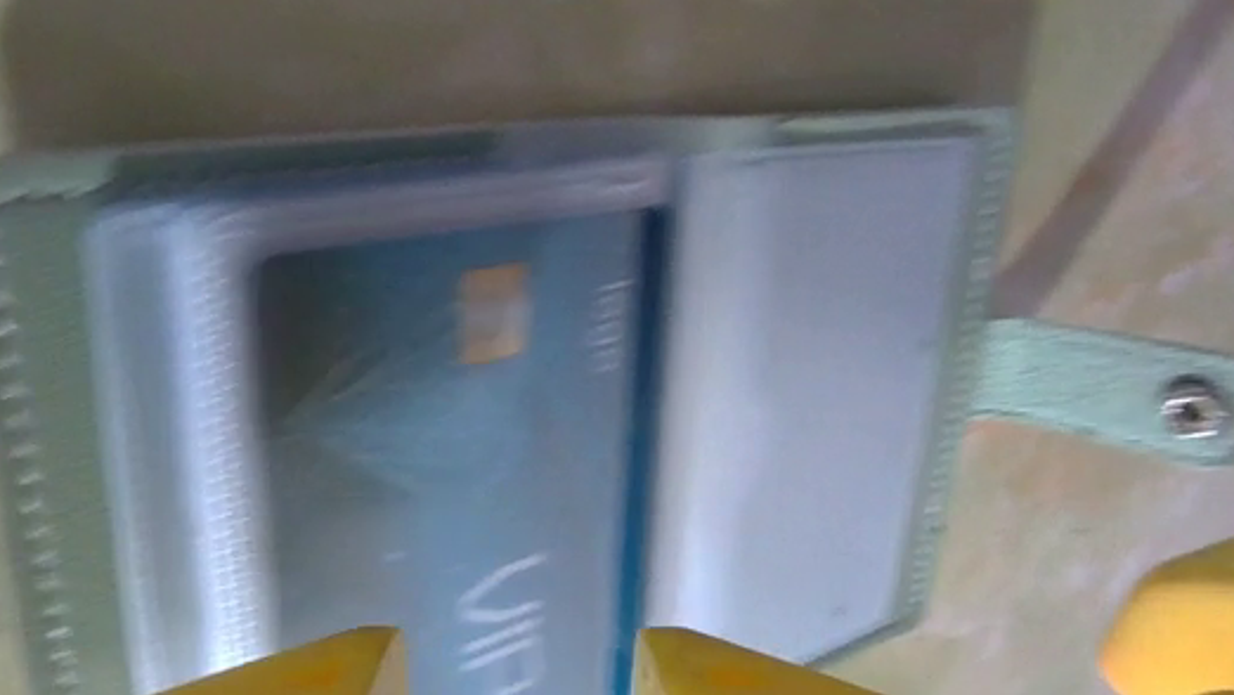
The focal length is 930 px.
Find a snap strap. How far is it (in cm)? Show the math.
Location: (1147, 400)
Endpoints: (1112, 446), (1134, 337)
Apparent span = sqrt((1134 - 1112)^2 + (446 - 337)^2) = 111 px
True span: about 2.1 cm
Depth = focal length * true span / apparent span = 930 * 2.1 / 111 = 17.6 cm
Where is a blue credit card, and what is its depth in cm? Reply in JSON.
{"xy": [459, 443], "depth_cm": 10.7}
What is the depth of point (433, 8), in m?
0.104
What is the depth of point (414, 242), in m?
0.096
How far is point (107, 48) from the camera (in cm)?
8.8
